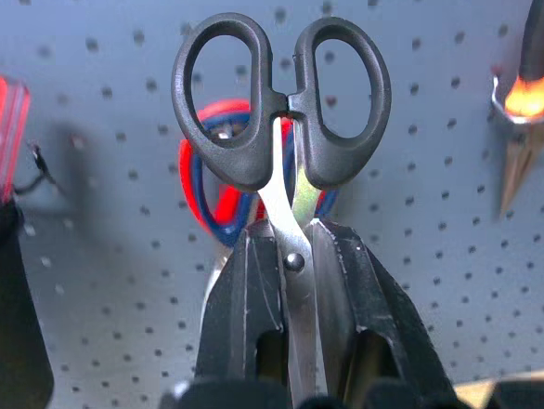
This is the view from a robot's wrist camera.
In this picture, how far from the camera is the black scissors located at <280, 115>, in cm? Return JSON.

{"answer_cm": 9.9}

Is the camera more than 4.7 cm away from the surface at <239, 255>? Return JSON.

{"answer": true}

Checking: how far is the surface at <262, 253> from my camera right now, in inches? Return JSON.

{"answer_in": 3.2}

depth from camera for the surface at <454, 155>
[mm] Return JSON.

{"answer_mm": 229}

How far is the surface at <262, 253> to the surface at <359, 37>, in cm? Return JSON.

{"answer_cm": 6.8}

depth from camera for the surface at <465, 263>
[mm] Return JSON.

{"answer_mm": 271}

